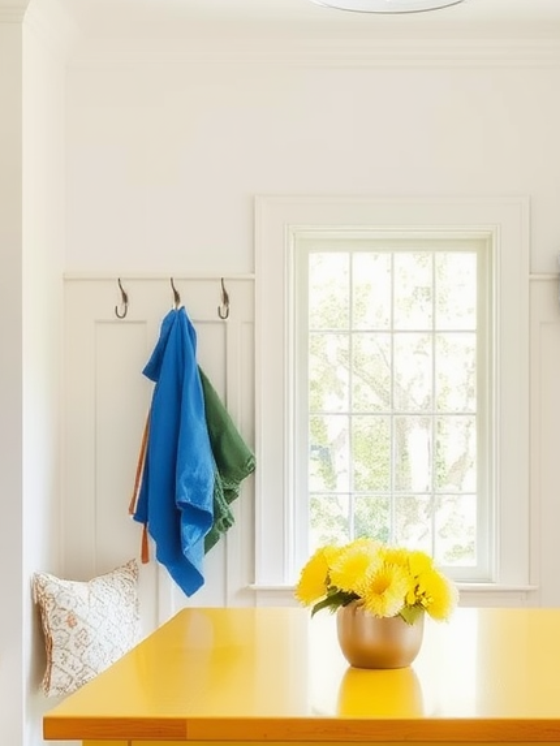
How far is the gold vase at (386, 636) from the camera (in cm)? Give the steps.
Edges: (337, 636), (423, 636)
Real size ~ 16.0 cm
Size in pixels = 423 - 337 = 86 px
Focal length ~ 1440 px
Depth = focal length * real size / size in pixels = 1440 * 16.0 / 86 = 267.9 cm
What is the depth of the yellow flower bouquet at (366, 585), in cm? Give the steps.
Edges: (298, 578), (457, 595)
Real size ~ 29.5 cm
Size in pixels = sqrt((457 - 298)**2 + (595 - 578)**2) = 160 px
Depth = focal length * real size / size in pixels = 1440 * 29.5 / 160 = 265.5 cm
